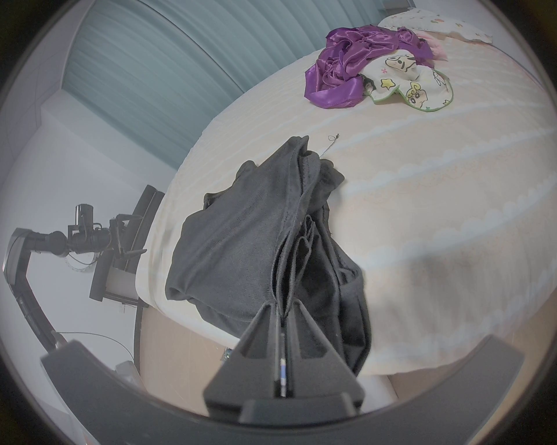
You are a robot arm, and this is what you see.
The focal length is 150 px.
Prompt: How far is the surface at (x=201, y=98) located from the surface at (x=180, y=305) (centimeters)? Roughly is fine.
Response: Approx. 185cm

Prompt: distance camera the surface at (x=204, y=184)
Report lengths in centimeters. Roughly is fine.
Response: Approx. 39cm

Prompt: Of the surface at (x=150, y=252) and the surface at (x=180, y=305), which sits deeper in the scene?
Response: The surface at (x=150, y=252)

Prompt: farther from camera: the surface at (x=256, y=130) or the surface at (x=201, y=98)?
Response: The surface at (x=201, y=98)

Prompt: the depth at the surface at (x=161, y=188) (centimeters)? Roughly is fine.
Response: Approx. 183cm

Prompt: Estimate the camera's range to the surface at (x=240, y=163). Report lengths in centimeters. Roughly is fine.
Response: Approx. 32cm

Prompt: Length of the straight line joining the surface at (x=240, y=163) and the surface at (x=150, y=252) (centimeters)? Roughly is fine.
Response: Approx. 52cm

